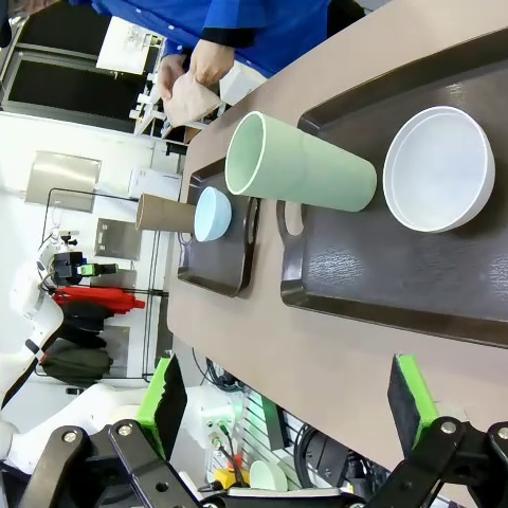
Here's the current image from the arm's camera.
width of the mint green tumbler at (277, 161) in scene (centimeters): 7.2
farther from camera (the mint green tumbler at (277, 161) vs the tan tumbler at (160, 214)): tan tumbler
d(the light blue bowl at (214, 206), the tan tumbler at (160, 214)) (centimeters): 18.5
